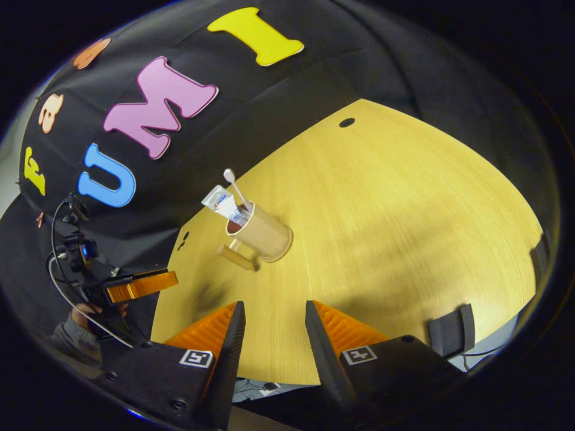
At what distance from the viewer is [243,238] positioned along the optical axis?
297mm

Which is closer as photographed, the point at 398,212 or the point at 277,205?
the point at 398,212

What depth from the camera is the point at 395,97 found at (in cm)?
47.4

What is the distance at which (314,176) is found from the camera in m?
0.427

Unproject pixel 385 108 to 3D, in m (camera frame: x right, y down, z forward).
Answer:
(0.277, -0.328, 0.399)

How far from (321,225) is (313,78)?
0.540 m

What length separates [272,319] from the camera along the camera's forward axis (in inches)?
10.07

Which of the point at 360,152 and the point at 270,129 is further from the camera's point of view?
the point at 270,129

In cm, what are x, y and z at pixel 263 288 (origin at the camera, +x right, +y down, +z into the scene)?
(-4.0, 14.6, 31.4)

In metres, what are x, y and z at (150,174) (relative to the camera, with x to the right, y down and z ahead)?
(-0.533, -0.191, 0.602)

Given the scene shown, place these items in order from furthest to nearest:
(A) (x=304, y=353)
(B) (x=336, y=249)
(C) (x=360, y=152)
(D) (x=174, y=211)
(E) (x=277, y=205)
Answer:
1. (D) (x=174, y=211)
2. (E) (x=277, y=205)
3. (C) (x=360, y=152)
4. (B) (x=336, y=249)
5. (A) (x=304, y=353)

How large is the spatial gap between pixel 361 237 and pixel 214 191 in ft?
0.797

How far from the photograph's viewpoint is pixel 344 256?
9.95 inches

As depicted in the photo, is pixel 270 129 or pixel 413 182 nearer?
pixel 413 182

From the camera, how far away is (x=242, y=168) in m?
0.715

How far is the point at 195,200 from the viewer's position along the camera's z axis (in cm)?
78.2

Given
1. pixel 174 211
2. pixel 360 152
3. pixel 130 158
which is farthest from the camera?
pixel 174 211

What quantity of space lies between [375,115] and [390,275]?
1.478 ft

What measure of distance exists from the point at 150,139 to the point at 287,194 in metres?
0.531

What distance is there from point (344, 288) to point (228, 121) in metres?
0.618

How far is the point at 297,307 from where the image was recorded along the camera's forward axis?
24.3cm

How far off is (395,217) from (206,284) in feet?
1.549

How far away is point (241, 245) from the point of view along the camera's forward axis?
1.419 feet
